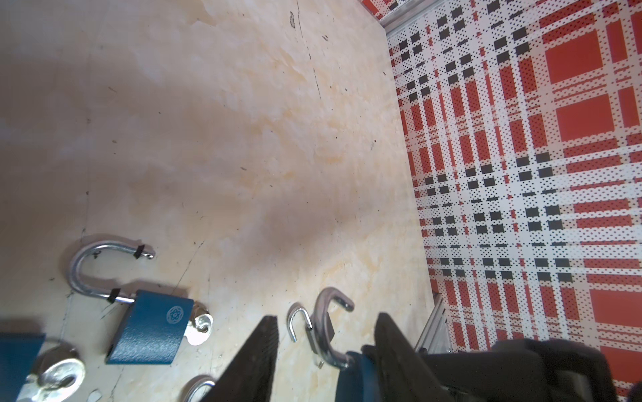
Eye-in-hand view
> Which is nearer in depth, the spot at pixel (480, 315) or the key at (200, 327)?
The key at (200, 327).
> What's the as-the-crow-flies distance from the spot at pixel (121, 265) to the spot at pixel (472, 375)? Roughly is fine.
8 inches.
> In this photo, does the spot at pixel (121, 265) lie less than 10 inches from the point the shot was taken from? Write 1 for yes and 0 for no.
1
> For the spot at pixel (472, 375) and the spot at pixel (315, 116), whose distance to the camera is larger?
The spot at pixel (315, 116).
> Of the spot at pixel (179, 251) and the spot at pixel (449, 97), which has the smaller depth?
The spot at pixel (179, 251).
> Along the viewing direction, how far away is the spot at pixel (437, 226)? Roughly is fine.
25 inches.
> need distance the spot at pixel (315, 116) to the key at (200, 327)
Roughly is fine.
10 inches.
